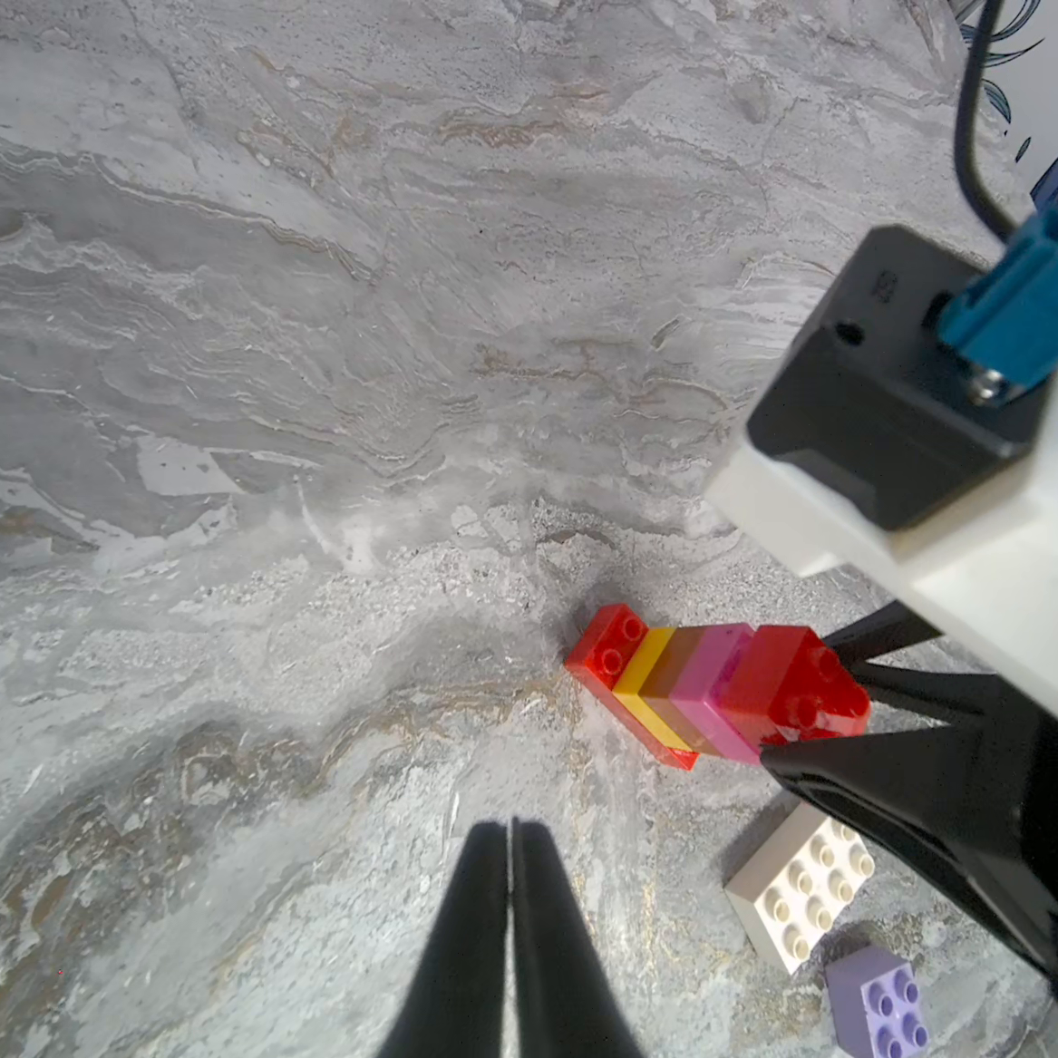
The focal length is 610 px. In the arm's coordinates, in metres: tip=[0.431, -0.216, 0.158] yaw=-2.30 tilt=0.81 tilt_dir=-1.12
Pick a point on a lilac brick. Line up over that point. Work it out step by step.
Lilac brick: pixel (874, 991)
Where the gripper would land: (368, 764)
Error right in the picture ≈ 0.218 m
Error up in the picture ≈ -0.092 m
Picture right, in the arm's axes = (cos(yaw), sin(yaw)) = (cos(-2.30), sin(-2.30)) = (-0.666, -0.746)
Picture up, in the arm's axes = (-sin(yaw), cos(yaw)) = (0.746, -0.666)
Move = error right × picture right + error up × picture up = 0.218 × (-0.666, -0.746) + (-0.092) × (0.746, -0.666) = (-0.214, -0.101) m
New position = tip + move = (0.431, -0.216) + (-0.214, -0.101) = (0.217, -0.317) m
Distance to move = √((-0.214)² + (-0.101)²) = 0.237 m
Already lined up (within 0.02 m)? 0.237 ≥ 0.02, so no
